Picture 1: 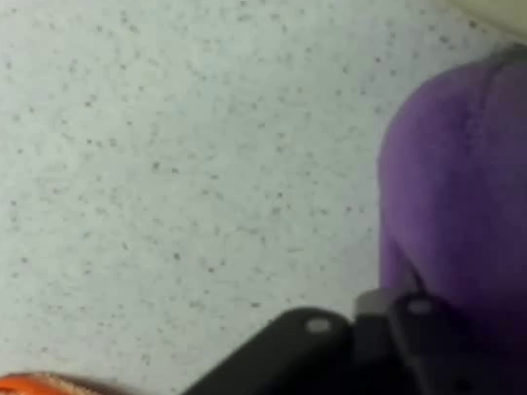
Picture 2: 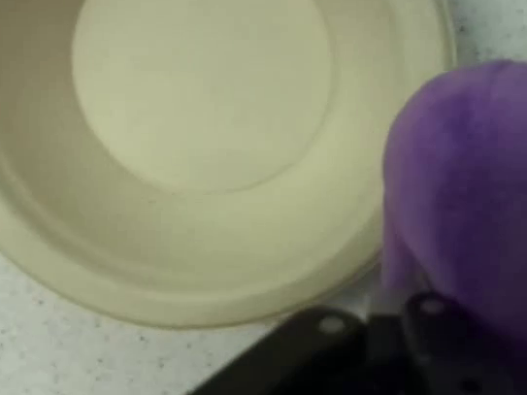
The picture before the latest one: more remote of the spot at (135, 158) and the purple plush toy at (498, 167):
spot at (135, 158)
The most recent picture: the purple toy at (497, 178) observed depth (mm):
116
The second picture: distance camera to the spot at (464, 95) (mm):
122
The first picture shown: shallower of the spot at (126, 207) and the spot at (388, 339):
spot at (388, 339)
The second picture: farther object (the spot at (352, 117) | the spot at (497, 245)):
spot at (352, 117)
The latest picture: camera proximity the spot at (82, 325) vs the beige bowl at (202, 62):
beige bowl at (202, 62)
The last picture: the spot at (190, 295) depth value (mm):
231
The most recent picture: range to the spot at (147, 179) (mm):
256
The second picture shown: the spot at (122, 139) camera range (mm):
253
